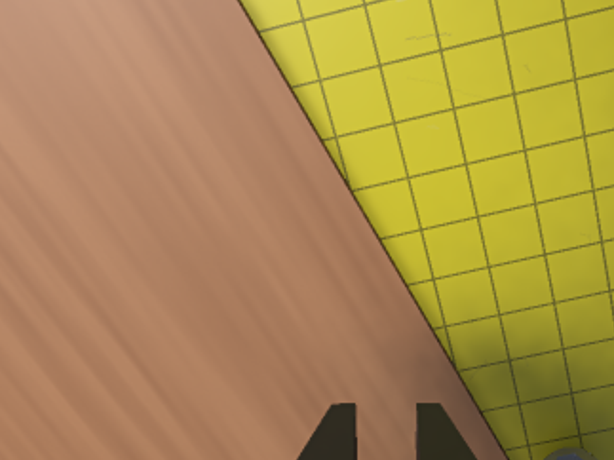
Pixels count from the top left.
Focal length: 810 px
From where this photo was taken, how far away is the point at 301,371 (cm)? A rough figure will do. About 17 cm.
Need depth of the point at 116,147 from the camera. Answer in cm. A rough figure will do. I'd say 15 cm.
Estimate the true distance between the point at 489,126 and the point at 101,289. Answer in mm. Best guess: 83 mm.
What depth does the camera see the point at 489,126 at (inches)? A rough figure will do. About 6 in from the camera.
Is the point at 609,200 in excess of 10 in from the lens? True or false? false
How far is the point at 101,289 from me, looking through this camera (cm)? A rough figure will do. That's 17 cm.
